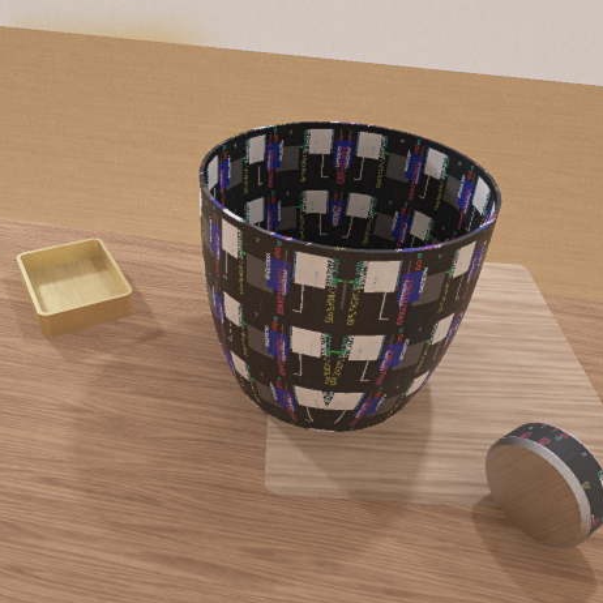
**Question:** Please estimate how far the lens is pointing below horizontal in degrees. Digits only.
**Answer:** 36

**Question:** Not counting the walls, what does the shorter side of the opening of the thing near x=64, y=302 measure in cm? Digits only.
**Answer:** 8.9

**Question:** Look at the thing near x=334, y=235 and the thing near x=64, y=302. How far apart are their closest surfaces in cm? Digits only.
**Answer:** 10.8

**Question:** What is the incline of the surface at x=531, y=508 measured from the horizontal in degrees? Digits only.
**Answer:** 90

